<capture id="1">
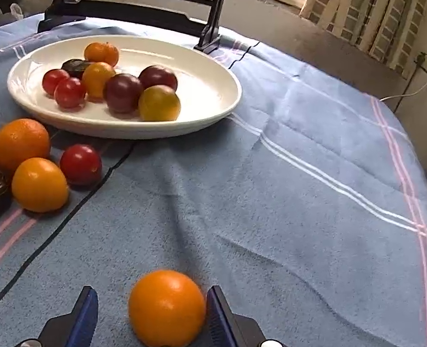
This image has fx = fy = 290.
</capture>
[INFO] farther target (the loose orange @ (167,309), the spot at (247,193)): the spot at (247,193)
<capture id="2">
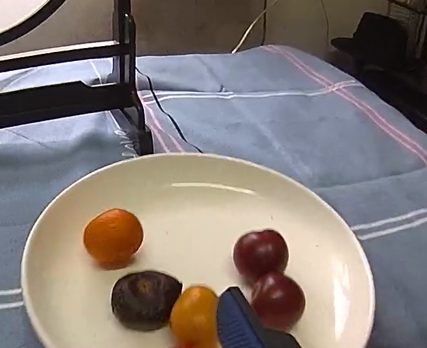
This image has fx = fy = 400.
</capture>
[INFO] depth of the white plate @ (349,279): 11 inches
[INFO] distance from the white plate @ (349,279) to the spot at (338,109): 14 inches
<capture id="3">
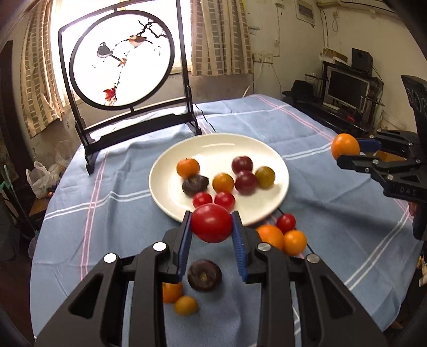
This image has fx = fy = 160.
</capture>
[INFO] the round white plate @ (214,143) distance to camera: 15 inches
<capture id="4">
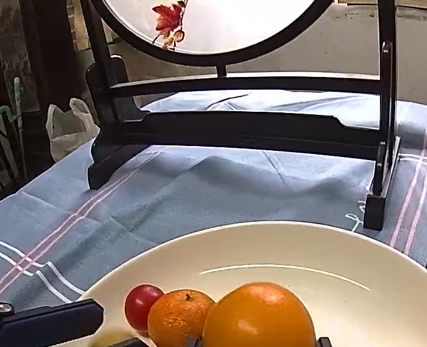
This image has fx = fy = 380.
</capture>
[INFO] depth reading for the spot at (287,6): 13 inches
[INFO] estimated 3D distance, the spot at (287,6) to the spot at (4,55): 66 inches
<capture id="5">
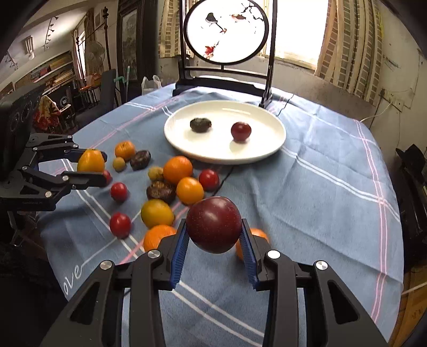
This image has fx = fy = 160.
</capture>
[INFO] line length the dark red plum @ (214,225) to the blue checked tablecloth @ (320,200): 9 inches
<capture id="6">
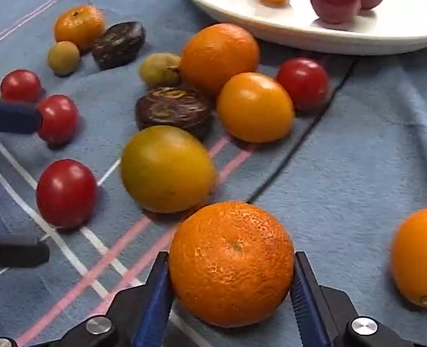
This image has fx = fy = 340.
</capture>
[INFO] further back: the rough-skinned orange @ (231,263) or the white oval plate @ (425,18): the white oval plate
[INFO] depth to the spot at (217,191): 6 inches
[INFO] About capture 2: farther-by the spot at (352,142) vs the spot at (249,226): 7 inches
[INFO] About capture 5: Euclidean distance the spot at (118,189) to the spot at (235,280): 8 inches
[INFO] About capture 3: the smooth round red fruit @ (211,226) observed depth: 4 inches
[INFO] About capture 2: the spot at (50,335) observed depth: 8 inches
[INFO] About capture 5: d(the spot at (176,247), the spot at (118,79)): 80 inches
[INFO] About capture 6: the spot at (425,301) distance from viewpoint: 4 inches
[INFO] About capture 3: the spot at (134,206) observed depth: 11 inches
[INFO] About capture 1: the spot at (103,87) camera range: 10 inches
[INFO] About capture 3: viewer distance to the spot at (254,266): 3 inches
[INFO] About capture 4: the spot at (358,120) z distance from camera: 18 inches
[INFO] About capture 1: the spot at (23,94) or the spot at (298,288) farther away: the spot at (23,94)
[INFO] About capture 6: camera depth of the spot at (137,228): 6 inches
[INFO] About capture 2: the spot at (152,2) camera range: 43 inches
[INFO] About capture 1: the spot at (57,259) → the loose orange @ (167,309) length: 3 inches
